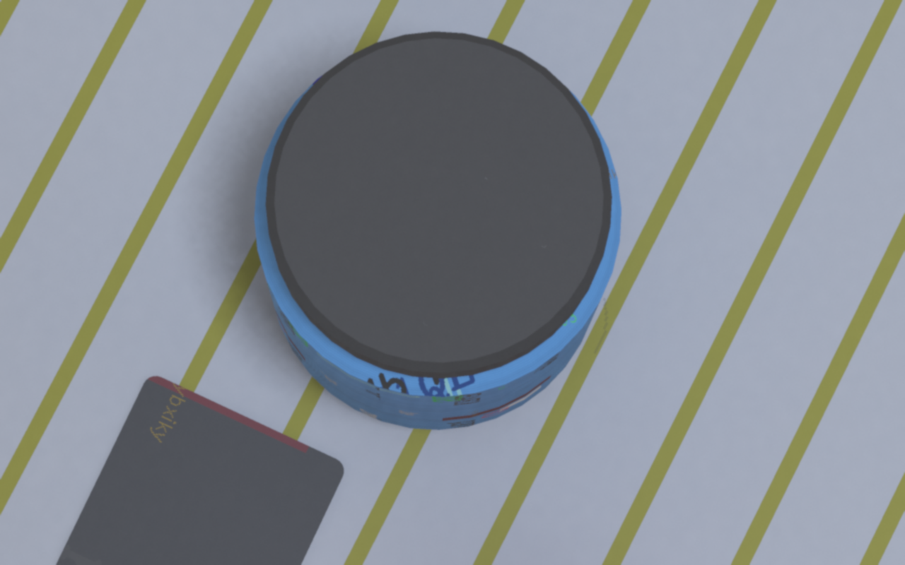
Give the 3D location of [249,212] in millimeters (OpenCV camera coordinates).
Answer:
(-50, -17, 796)

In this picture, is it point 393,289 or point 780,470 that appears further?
point 780,470

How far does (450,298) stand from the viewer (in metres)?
0.69

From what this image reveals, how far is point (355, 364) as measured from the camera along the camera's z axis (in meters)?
0.71

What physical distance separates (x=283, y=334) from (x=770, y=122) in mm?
132

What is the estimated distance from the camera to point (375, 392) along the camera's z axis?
72.1 cm

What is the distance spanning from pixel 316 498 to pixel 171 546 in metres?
0.04

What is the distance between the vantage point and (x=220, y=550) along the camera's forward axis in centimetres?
78.3

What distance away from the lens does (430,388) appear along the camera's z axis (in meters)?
0.71

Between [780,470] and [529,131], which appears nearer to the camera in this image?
[529,131]

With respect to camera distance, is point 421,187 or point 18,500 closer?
point 421,187

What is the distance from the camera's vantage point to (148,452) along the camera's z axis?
0.79m

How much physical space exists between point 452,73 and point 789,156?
0.13 m

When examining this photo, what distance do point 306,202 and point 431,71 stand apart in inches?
1.55

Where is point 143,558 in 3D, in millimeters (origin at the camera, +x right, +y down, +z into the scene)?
(-75, 67, 783)

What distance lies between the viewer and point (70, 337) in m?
0.79

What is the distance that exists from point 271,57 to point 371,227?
4.78 inches

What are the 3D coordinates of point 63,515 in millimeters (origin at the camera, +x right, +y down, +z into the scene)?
(-95, 57, 785)

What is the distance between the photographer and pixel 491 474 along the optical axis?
788mm

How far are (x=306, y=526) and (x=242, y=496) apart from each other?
0.057 feet

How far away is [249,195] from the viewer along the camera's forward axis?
0.80m
